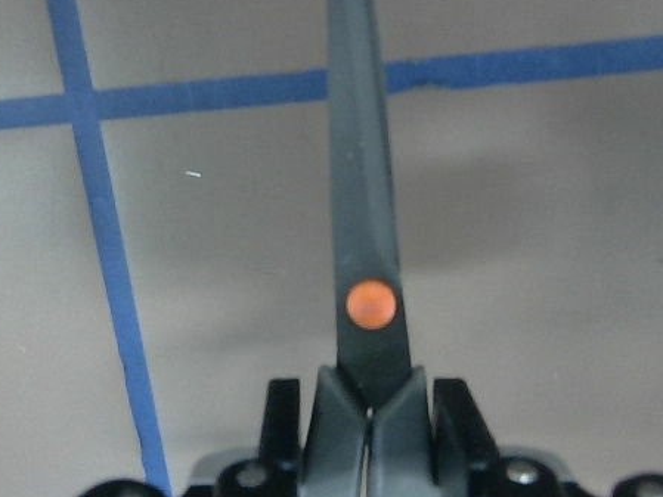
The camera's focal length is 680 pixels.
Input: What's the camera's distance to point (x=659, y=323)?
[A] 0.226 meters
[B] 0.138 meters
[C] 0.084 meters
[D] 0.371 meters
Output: [A] 0.226 meters
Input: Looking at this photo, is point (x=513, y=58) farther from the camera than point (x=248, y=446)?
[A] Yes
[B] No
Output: [B] No
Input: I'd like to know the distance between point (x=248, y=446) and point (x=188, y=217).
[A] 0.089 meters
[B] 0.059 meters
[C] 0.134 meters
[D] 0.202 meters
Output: [A] 0.089 meters
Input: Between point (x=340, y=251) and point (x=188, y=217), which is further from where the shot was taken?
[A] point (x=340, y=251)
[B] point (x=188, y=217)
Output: [B] point (x=188, y=217)
